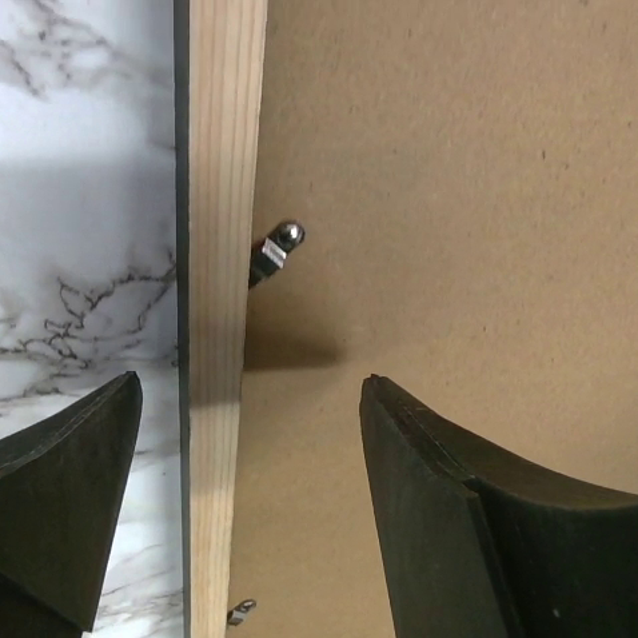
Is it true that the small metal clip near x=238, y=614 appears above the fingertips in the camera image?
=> no
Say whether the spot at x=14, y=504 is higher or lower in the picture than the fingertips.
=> lower
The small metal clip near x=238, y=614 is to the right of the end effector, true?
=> no
